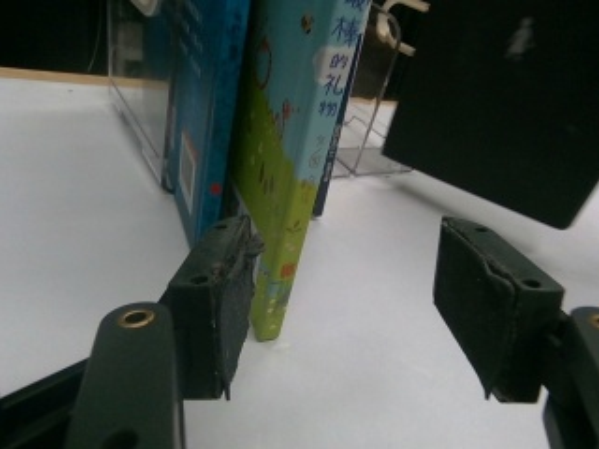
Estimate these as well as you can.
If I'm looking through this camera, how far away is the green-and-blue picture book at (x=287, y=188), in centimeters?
It's about 13.8 centimetres away.
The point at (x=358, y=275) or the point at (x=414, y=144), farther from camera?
The point at (x=414, y=144), by depth.
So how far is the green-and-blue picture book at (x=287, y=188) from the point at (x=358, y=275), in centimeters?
My estimate is 11.6 centimetres.
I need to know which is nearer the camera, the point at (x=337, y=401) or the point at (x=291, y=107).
The point at (x=291, y=107) is closer.
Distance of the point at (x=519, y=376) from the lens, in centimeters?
The camera is 7.2 centimetres from the point at (x=519, y=376).
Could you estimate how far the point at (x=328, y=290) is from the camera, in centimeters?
Approximately 22.1 centimetres.
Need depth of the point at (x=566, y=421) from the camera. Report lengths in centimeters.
Roughly 6.2 centimetres.
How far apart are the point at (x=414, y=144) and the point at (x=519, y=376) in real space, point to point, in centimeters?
About 26.6 centimetres, straight-line.
